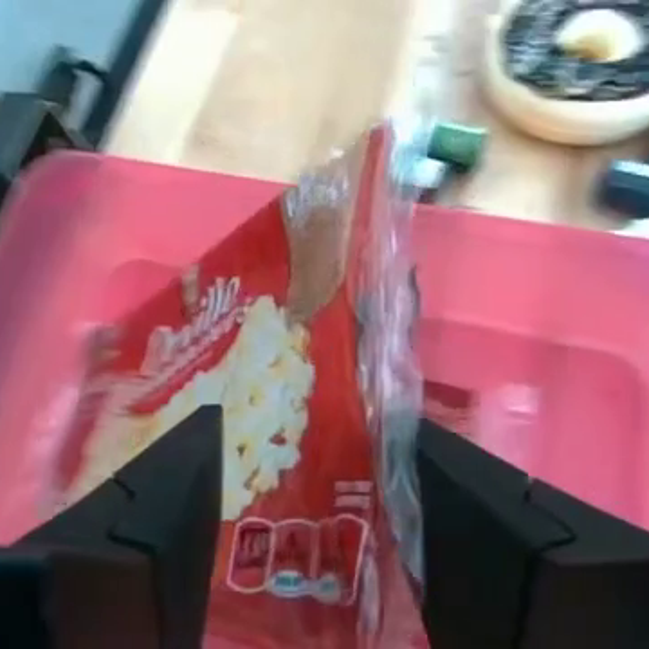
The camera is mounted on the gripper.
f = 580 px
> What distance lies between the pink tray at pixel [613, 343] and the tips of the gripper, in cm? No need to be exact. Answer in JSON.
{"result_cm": 18}
